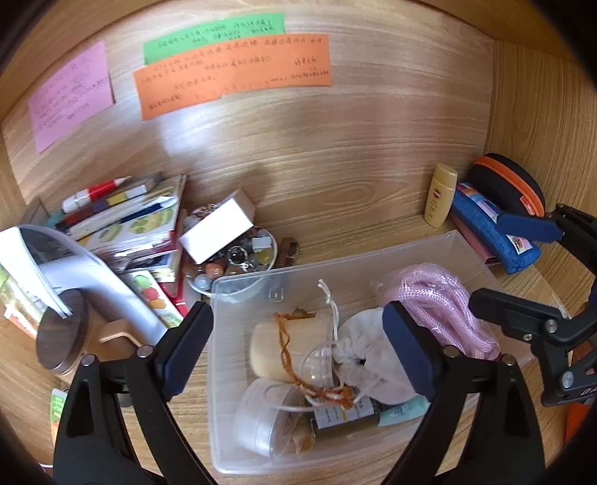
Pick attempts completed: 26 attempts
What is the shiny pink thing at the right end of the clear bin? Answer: It is a bundle of shiny pink cord or fabric.
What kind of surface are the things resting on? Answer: They are resting on a light wood-grain surface.
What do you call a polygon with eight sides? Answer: A polygon with eight sides is called an octagon.
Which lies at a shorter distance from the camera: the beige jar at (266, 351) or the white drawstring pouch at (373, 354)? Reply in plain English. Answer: That would be the white drawstring pouch.
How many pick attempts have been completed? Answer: 26 attempts
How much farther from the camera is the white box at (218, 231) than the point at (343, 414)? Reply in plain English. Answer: It's 0.078 m deeper.
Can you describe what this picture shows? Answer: A gripper's dark jaws reach toward a clear plastic bin of small items, with books, a cup, cases and other odds and ends around it and handwritten sticky notes on the wall behind.
